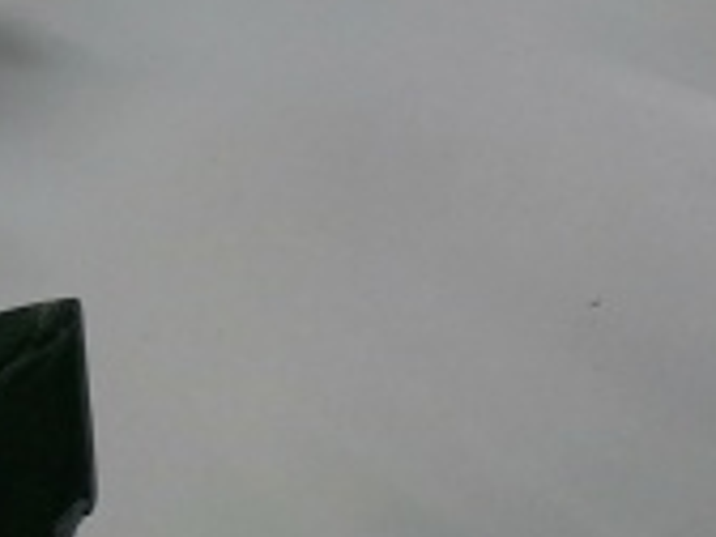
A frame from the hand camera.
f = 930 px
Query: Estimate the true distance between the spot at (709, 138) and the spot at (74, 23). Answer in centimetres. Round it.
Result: 28
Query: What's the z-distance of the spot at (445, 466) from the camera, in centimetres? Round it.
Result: 19
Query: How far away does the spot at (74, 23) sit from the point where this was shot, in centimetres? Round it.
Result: 40
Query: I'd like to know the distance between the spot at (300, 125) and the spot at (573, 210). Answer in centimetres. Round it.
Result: 10
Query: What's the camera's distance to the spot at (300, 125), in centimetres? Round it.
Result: 29
